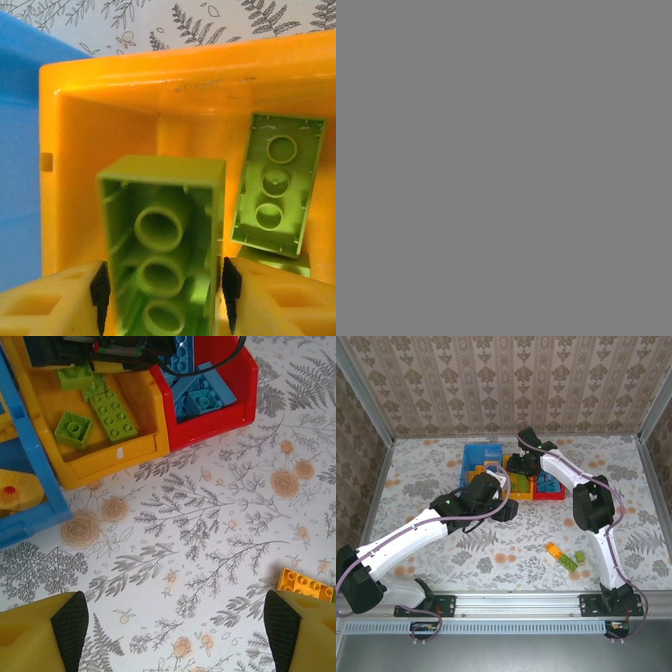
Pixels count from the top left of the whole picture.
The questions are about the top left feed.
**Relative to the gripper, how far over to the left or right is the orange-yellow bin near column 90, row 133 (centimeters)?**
Left by 2.9 centimeters

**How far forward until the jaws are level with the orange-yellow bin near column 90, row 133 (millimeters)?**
34 millimeters

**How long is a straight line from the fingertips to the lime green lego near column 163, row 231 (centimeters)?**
1.8 centimeters

